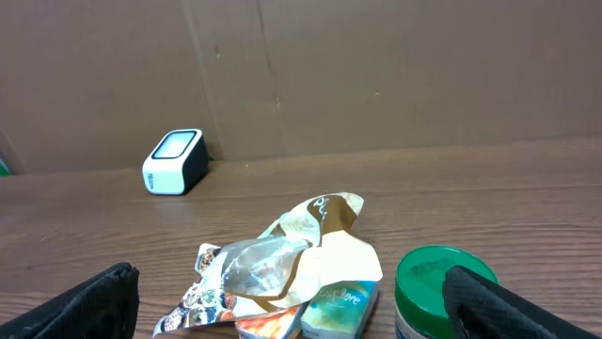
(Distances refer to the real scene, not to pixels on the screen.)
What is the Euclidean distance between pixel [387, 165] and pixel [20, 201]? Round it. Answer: About 77 centimetres
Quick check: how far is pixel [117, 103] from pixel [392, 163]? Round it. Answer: About 60 centimetres
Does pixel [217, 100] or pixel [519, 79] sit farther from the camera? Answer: Pixel [217, 100]
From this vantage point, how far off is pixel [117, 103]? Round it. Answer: About 68 centimetres
